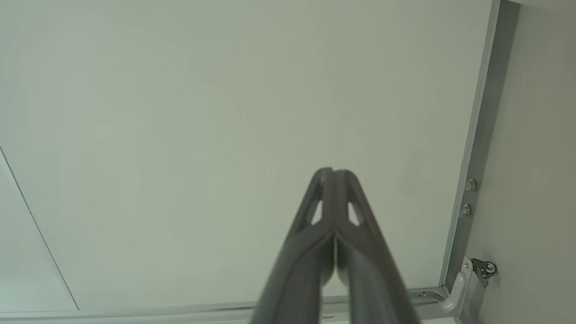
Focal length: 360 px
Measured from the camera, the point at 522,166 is 76 centimeters away.
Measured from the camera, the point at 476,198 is 99 centimeters away.
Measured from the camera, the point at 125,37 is 78 centimeters away.
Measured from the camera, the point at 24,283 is 114 centimeters away.
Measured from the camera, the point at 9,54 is 81 centimeters away.
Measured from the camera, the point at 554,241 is 67 centimeters away.
